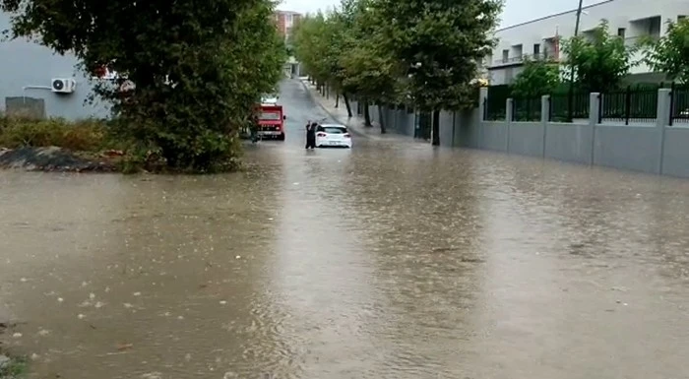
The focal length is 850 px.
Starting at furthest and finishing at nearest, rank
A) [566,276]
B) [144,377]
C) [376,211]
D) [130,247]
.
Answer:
1. [376,211]
2. [130,247]
3. [566,276]
4. [144,377]

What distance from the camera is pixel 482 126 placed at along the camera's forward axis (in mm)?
42750

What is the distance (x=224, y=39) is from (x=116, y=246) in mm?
13033

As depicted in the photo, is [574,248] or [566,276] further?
[574,248]

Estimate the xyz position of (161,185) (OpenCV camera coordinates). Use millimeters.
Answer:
(-4213, -91, 19672)

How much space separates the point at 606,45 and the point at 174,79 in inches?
756

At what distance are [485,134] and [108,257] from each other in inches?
1331

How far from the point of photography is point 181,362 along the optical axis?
602 cm

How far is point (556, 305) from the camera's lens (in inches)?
307

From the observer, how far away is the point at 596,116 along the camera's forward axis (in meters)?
29.5

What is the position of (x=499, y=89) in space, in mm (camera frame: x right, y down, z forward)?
(7450, -4825, 40969)

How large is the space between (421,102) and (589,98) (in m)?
13.5

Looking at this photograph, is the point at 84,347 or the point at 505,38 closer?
the point at 84,347

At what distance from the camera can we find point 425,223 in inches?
522

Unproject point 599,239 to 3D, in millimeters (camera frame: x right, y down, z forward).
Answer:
(3539, 696, 11812)

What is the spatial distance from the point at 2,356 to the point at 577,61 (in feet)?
103

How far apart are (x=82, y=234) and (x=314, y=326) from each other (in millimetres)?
5887

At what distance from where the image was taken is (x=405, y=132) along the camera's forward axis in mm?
65812

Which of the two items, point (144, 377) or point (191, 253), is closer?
point (144, 377)

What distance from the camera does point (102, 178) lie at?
2147 centimetres

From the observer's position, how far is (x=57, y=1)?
68.8 feet

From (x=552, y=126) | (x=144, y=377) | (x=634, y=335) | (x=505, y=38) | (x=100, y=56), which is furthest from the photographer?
(x=505, y=38)

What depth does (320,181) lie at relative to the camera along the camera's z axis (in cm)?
2141
